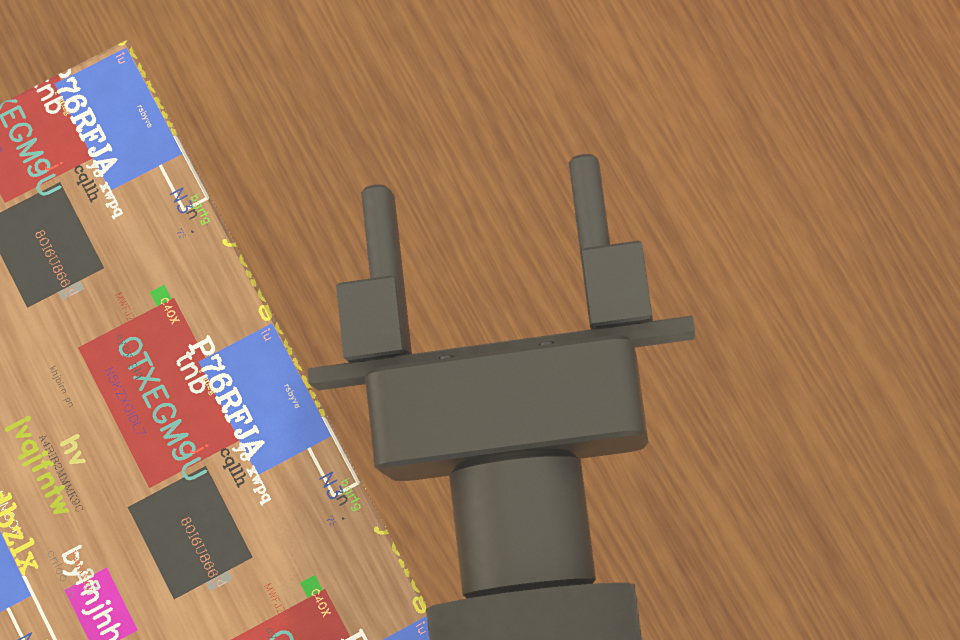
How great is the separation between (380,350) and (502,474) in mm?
62

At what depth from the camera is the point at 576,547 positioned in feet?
2.018

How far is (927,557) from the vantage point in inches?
70.13

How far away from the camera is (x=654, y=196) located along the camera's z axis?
1850 millimetres

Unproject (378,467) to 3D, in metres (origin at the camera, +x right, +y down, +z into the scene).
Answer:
(-0.034, 0.049, 0.623)

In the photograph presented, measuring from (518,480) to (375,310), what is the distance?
0.079 metres

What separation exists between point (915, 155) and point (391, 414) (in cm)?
133.4

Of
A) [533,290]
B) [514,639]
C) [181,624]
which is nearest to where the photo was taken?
[514,639]

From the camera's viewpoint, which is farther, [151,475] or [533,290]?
[533,290]

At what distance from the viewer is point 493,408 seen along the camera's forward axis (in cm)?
61.7

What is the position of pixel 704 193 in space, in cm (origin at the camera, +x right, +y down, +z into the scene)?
(22.1, -12.5, 185.1)

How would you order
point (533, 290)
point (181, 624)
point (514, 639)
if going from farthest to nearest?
1. point (533, 290)
2. point (181, 624)
3. point (514, 639)

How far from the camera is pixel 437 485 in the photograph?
179.5 centimetres

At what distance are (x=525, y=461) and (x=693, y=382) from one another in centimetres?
121.6

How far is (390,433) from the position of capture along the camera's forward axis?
620 mm

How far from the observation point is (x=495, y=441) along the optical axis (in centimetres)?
61.5

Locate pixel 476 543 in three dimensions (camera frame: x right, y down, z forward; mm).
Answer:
(-1, 73, 615)

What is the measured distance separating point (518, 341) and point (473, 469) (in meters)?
0.048

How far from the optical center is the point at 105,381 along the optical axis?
0.910 metres

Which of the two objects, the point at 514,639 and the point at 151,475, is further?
the point at 151,475

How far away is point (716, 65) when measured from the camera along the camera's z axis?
187.7cm

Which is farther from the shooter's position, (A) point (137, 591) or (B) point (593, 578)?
(A) point (137, 591)

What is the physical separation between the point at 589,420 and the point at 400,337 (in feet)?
0.239
